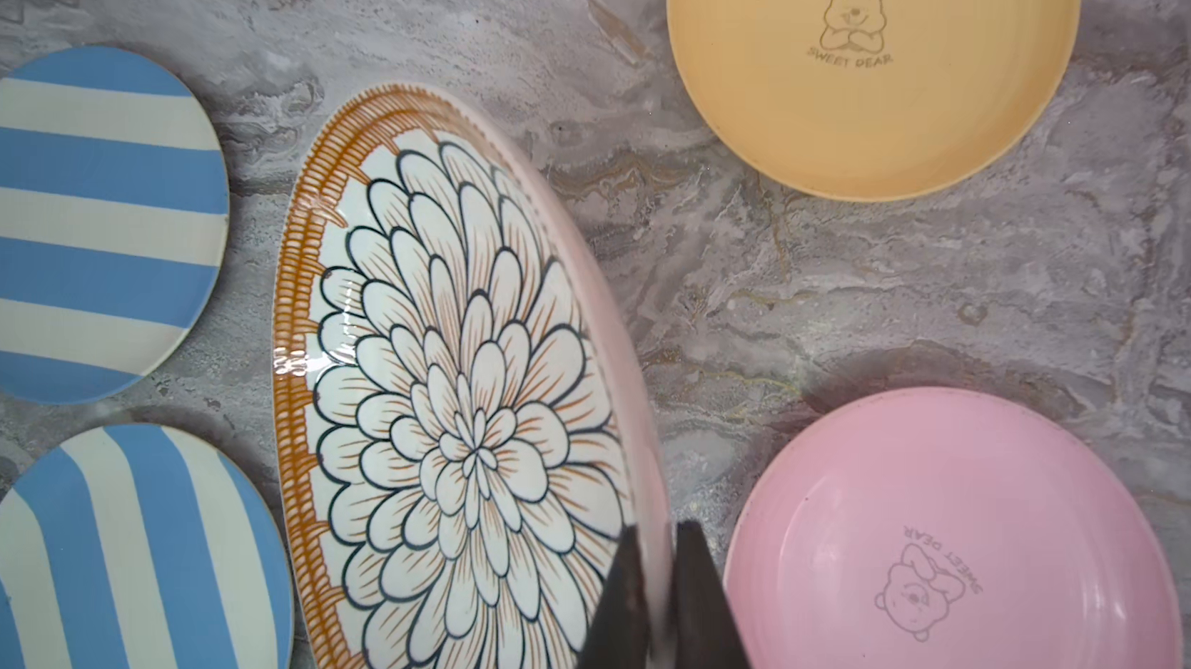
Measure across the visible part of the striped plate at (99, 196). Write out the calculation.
Actual size: about 20.2 cm
Opposite edges: (98, 47), (98, 398)
Size in the image = 398 - 47 = 351 px
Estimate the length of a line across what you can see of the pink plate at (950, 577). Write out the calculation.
Actual size: about 19.0 cm
Opposite edges: (729, 551), (1161, 551)
Size in the image = 1161 - 729 = 432 px
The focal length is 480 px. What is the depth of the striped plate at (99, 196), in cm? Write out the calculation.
Distance from the camera = focal length * actual size / size in the image = 480 * 20.2 / 351 = 27.6 cm
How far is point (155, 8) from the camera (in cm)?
30.9
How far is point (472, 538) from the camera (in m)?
0.161
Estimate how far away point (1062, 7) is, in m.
0.234
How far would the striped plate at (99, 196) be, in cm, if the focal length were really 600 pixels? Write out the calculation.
Distance from the camera = focal length * actual size / size in the image = 600 * 20.2 / 351 = 34.5 cm
